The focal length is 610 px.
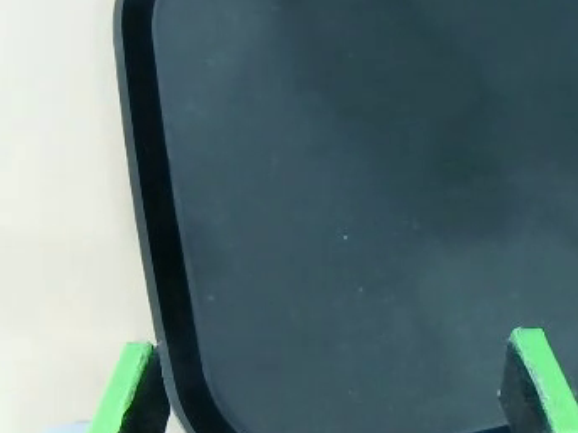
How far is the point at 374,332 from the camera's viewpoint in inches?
9.68

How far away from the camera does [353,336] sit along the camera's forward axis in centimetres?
24.7

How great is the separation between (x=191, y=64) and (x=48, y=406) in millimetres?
171

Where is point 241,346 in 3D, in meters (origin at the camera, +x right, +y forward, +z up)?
(-0.020, 0.251, -0.054)

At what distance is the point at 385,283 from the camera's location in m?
0.247

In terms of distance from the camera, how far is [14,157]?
271mm

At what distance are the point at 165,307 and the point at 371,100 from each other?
0.396ft

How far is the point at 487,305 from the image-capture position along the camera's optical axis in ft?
0.793

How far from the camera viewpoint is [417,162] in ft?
0.813

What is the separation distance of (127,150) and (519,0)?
183 millimetres

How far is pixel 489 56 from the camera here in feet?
0.810

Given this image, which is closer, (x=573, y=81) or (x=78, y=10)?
(x=573, y=81)

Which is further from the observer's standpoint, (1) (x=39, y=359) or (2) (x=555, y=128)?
(1) (x=39, y=359)

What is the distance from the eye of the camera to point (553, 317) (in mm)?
239

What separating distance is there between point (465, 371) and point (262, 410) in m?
0.087

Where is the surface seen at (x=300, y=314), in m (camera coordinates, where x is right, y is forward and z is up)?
(0.005, 0.249, -0.040)

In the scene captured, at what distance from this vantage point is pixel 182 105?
0.259 metres

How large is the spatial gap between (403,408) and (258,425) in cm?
6.1

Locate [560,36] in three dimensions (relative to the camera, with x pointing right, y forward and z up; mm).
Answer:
(120, 244, 80)

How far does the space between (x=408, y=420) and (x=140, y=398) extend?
0.153 m
